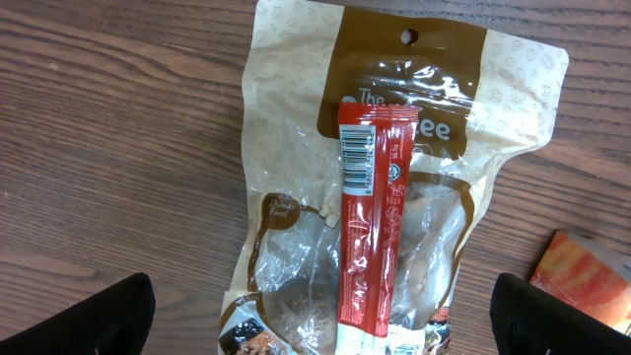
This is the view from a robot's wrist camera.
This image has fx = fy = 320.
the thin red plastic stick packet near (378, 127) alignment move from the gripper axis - right: 0.027 m, up: 0.031 m
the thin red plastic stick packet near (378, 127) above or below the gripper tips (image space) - above
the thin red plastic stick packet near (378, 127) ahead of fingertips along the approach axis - 0.063 m
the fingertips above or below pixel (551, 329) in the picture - above
